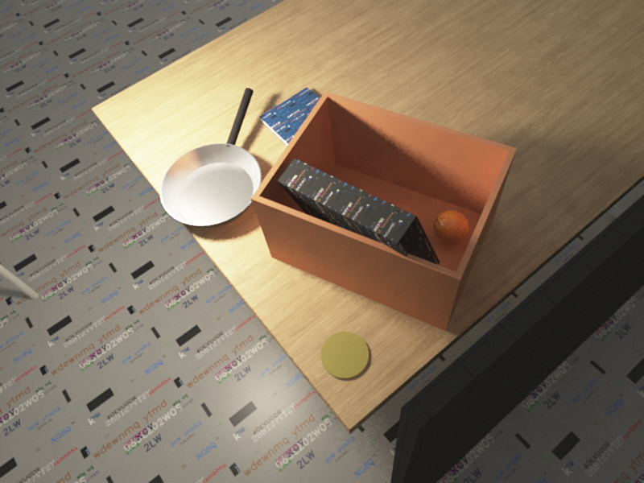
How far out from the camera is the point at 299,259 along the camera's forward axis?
1.087 metres

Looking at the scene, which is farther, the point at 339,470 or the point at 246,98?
the point at 339,470

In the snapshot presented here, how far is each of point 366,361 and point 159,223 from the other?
4.869 ft

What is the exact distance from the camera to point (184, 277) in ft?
6.830

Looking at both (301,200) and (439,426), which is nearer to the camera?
(439,426)

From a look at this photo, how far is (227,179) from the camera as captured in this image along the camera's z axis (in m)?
1.273

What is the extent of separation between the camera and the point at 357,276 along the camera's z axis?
101.6 centimetres

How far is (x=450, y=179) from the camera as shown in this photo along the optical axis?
111.2cm

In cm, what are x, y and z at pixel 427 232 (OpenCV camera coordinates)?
(23.1, -2.0, 114.4)

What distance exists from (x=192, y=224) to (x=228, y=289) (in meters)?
0.905

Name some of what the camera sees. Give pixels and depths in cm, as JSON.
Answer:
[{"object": "pan", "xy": [212, 179], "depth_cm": 127.6}, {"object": "box", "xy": [356, 210], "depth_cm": 88.7}, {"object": "coaster", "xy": [344, 355], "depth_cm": 101.6}]

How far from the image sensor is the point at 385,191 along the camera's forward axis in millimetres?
1211

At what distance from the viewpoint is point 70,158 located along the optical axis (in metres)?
2.477

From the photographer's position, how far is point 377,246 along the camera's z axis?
886mm

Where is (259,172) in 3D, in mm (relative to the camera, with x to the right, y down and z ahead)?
(-146, -161, 1222)

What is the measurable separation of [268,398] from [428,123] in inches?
45.84

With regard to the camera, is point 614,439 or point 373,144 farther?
point 614,439

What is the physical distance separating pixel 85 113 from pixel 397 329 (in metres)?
2.232
